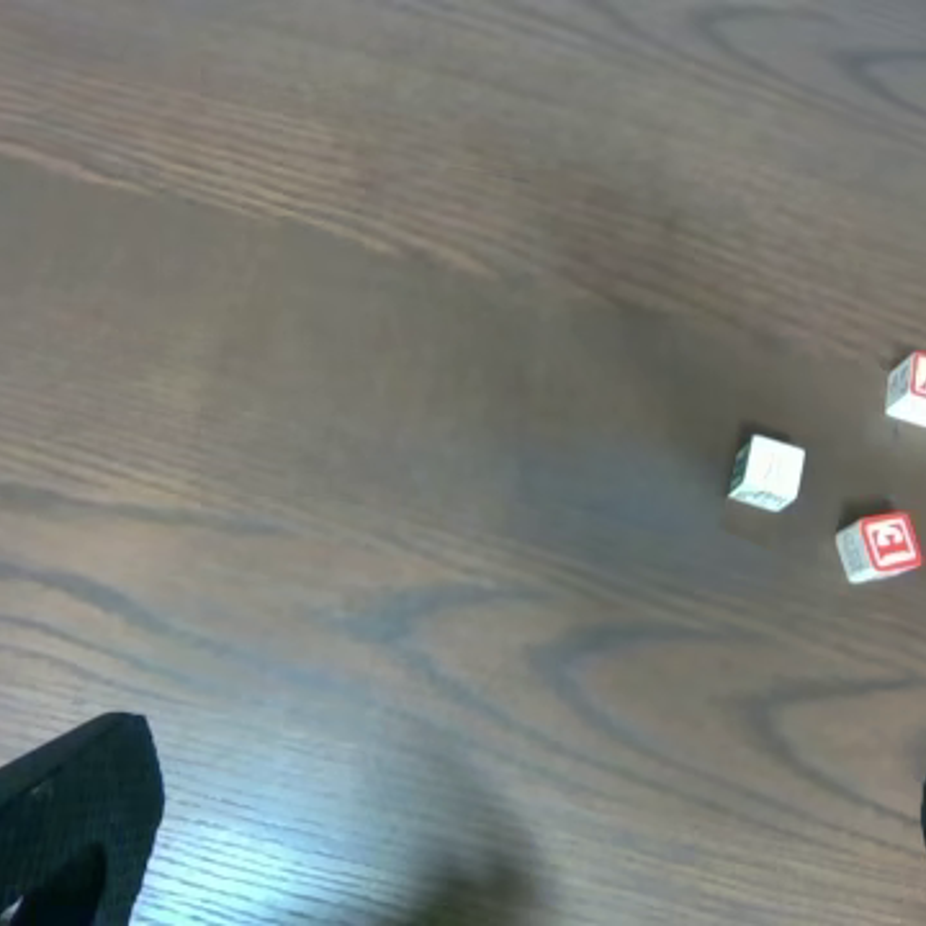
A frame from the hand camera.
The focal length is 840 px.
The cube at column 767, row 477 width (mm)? 35 millimetres
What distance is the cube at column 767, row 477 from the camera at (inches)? 17.8 inches
